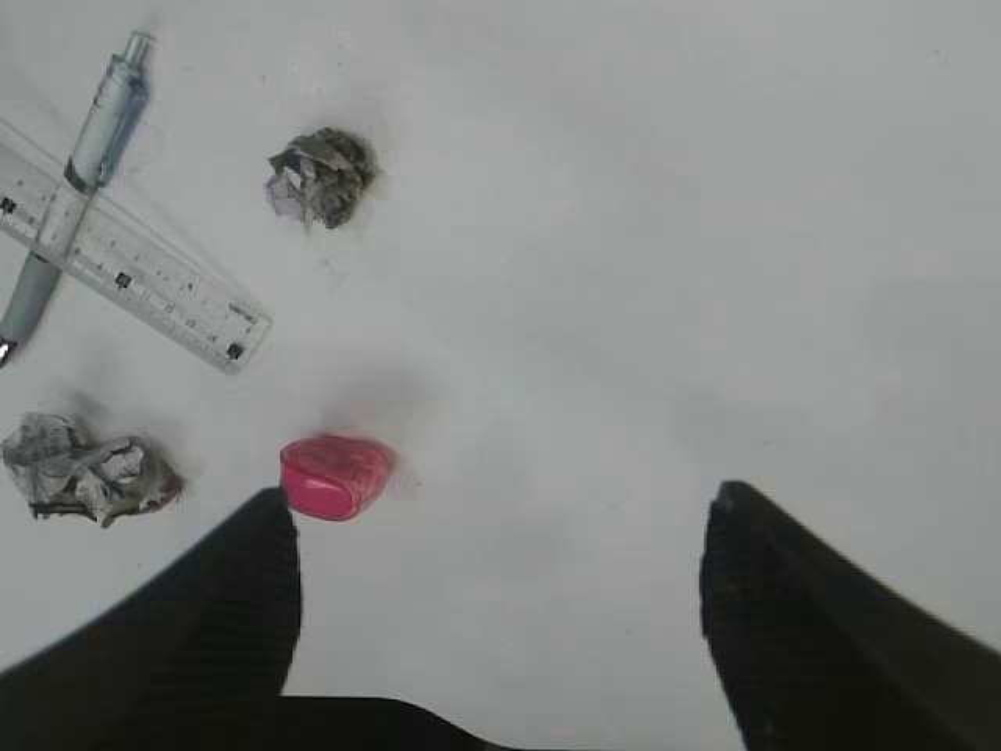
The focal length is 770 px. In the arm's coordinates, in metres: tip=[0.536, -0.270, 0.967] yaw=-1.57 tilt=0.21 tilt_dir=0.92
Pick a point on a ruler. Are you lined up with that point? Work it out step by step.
Ruler: pixel (116, 257)
Where the gripper would land: (566, 277)
Error right in the image ≈ -0.177 m
Error up in the image ≈ 0.004 m
Image right, in the arm's axes = (cos(yaw), sin(yaw)) = (cos(-1.57), sin(-1.57)) = (0.001, -1.000)
Image up, in the arm's axes = (-sin(yaw), cos(yaw)) = (1.000, 0.001)
Move = error right · image right + error up · image up = -0.177 · (0.001, -1.000) + 0.004 · (1.000, 0.001) = (0.004, 0.177) m
Goal = tip + move = (0.536, -0.270) + (0.004, 0.177) = (0.540, -0.093) m
Length of the move = √(0.004² + 0.177²) = 0.177 m
Lined up (within 0.02 m)? 0.177 ≥ 0.02, so no
